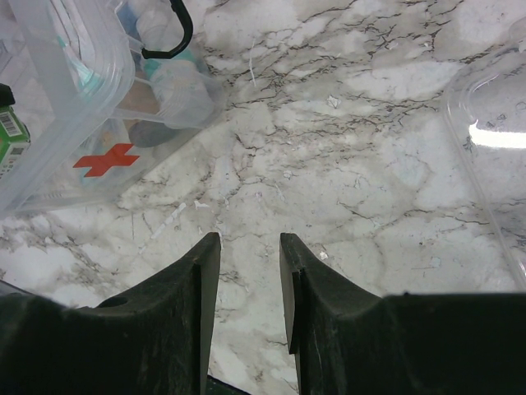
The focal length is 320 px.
> If a wiper moved leftward across the whole photo, which would it pass later, the red cross at (101, 164) or the black handle at (186, 37)?
the red cross
> In a horizontally flipped copy of this image, which side of the black handle at (186, 37) would the red cross at (101, 164) be on, right or left?
right
